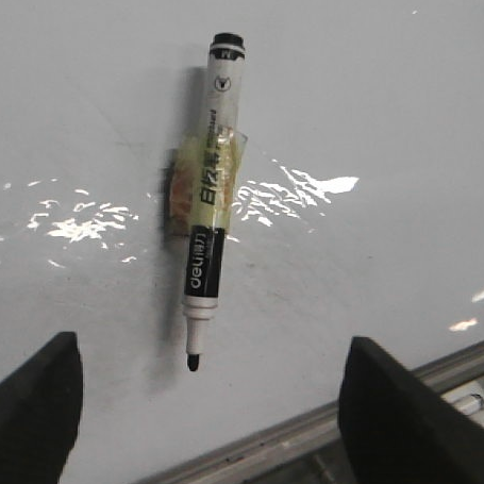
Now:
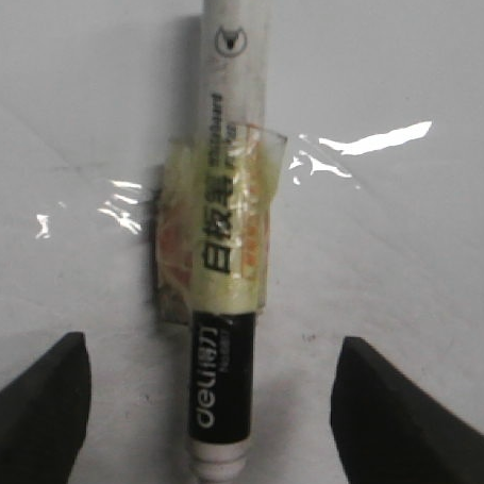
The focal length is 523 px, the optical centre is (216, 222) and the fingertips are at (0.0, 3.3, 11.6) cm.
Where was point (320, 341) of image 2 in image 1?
[256, 269]
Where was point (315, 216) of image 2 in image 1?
[257, 195]
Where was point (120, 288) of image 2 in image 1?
[145, 218]
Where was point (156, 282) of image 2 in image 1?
[168, 214]
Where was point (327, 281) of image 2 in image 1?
[262, 232]
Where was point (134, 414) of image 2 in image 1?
[147, 294]
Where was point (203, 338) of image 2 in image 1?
[197, 239]
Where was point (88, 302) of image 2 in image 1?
[127, 224]
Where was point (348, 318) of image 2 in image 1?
[273, 257]
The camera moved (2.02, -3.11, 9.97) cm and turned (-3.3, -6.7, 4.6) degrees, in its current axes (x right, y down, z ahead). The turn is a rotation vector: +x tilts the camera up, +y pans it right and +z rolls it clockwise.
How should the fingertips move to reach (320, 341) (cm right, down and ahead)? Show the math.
In image 1: (256, 269)
Lens distortion: small
Corrected for the turn = (256, 269) rotated by (3.3, 6.7, -4.6) degrees = (321, 233)
Shift in y = 233 − 341 = -108 px
Pixels from centre = 233 − 222 = 11 px
Depth = (focal length × move down − pixels from centre × move ahead) ÷ shift = (523 × (-3.11) − 11 × 9.97) ÷ (-108) = (-1626.53 − 109.67) ÷ (-108) = -1736.2 ÷ (-108) = 16.1 cm
Right of the camera = (x − centre x) × depth ÷ focal length = (320 − 216) × 16.1 ÷ 523 = 3.2 cm
Down from the camera = (y − centre y) × depth ÷ focal length = (341 − 222) × 16.1 ÷ 523 = 3.7 cm
Offset = (right, down, depth) − fingertips = (3.2, 3.7, 16.1) − (0.0, 3.3, 11.6) = (3.2, 0.4, 4.5) cm
Between the fingers? no
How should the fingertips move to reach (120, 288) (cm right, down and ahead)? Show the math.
In image 1: (145, 218)
Lens distortion: small
Corrected for the turn = (145, 218) rotated by (3.3, 6.7, -4.6) degrees = (205, 191)
Shift in y = 191 − 288 = -97 px
Pixels from centre = 191 − 222 = -31 px
Depth = (focal length × move down − pixels from centre × move ahead) ÷ shift = (523 × (-3.11) − (-31) × 9.97) ÷ (-97) = (-1626.53 − (-309.07)) ÷ (-97) = -1317.46 ÷ (-97) = 13.6 cm
Right of the camera = (x − centre x) × depth ÷ focal length = (120 − 216) × 13.6 ÷ 523 = -2.5 cm
Down from the camera = (y − centre y) × depth ÷ focal length = (288 − 222) × 13.6 ÷ 523 = 1.7 cm
Offset = (right, down, depth) − fingertips = (-2.5, 1.7, 13.6) − (0.0, 3.3, 11.6) = (-2.5, -1.6, 2.0) cm
Between the fingers? no
